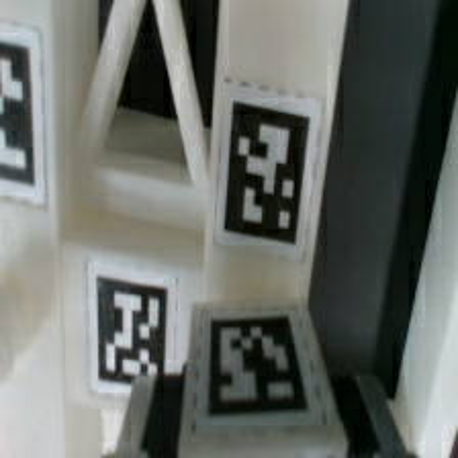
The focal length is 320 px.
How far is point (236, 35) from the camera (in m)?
0.072
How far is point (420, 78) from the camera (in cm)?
17.4
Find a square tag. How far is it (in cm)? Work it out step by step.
Location: (268, 140)
Edge pixels: (219, 165), (311, 176)
Span in pixels = sqrt((311 - 219)^2 + (176 - 165)^2) = 93 px
Real span ≈ 2.2 cm
Depth = focal length * real span / span in pixels = 320 * 2.2 / 93 = 7.6 cm
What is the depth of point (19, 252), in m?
0.083
